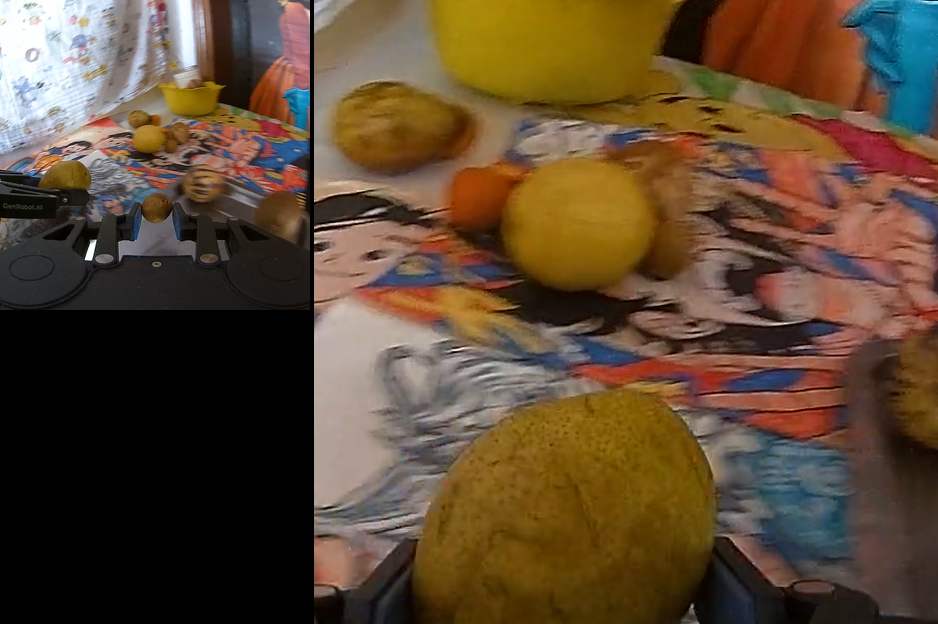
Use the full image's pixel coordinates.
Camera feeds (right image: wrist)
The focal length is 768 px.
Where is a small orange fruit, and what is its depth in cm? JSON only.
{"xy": [481, 197], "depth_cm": 34.8}
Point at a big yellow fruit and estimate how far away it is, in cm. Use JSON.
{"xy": [578, 222], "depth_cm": 29.6}
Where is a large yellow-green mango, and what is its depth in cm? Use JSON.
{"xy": [563, 553], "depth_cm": 11.7}
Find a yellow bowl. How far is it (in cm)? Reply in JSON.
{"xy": [548, 32], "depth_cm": 47.3}
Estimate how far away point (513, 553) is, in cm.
11.7
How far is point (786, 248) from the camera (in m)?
0.391
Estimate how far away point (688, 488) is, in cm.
13.1
